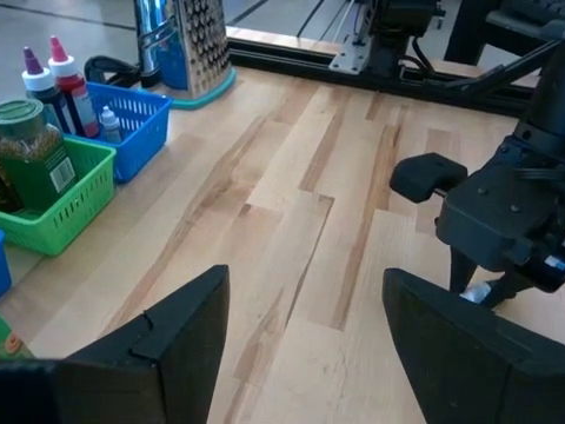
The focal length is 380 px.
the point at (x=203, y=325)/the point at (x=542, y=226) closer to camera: point at (x=203, y=325)
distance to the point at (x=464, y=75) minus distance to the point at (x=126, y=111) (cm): 13.1
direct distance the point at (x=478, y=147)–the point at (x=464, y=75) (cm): 16.4
